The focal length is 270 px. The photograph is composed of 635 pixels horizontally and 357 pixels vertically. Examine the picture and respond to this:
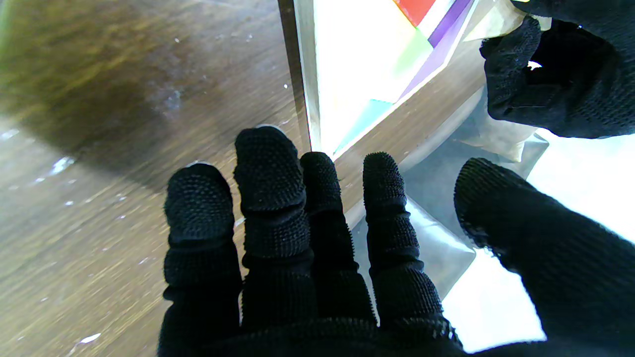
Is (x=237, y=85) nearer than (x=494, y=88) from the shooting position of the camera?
Yes

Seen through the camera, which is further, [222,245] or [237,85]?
[237,85]

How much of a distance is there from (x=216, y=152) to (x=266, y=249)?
2.67 inches

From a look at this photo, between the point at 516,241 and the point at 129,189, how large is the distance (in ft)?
0.40

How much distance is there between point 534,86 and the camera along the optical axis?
16.5cm

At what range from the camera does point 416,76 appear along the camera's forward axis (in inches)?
8.64

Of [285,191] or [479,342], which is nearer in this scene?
[285,191]

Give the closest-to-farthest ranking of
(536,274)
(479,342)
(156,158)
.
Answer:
(536,274) < (156,158) < (479,342)

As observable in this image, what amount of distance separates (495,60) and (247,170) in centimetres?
17.1

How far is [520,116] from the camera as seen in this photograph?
171 mm

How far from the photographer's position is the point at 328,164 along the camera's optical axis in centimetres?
11.2

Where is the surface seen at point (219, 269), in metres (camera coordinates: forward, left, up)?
(0.076, 0.029, -0.026)

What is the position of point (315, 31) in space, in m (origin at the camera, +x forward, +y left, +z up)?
(0.103, 0.003, 0.055)

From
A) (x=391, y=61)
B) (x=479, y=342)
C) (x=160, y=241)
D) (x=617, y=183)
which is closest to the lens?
(x=160, y=241)

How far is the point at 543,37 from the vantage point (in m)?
0.17

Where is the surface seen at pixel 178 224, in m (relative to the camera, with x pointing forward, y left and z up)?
(0.068, 0.037, -0.012)

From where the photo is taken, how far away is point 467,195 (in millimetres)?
76

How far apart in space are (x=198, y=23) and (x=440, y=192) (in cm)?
52.9

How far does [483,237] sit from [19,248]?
0.455ft

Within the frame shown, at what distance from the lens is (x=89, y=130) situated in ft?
0.25

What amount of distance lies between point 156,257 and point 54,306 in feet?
0.14

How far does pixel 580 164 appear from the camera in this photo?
636mm

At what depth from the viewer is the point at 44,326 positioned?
0.377ft
